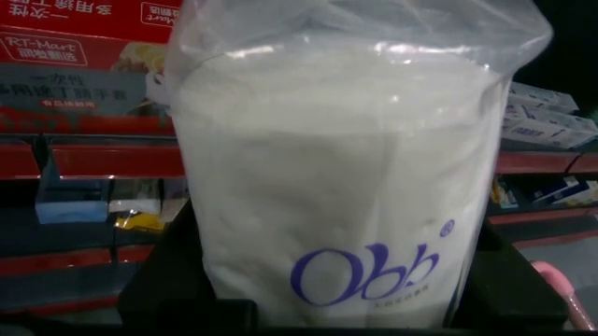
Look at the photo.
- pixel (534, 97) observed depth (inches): 21
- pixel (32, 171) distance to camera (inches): 12
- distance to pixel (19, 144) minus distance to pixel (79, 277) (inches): -23
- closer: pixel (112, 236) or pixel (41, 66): pixel (41, 66)
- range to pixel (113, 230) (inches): 26
